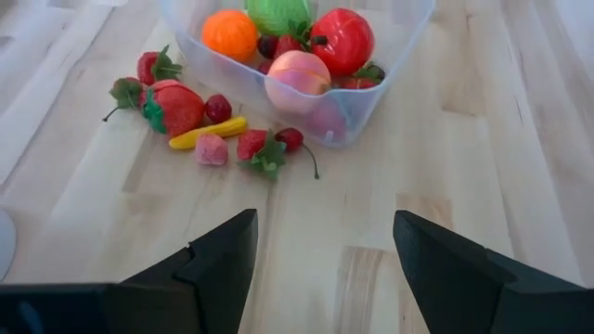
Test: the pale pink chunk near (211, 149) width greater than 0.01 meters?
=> yep
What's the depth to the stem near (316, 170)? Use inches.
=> 9.7 inches
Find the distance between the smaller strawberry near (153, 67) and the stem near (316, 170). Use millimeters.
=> 169 millimeters
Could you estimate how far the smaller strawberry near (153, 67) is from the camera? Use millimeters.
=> 263 millimeters
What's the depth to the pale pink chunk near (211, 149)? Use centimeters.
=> 23.4 centimeters
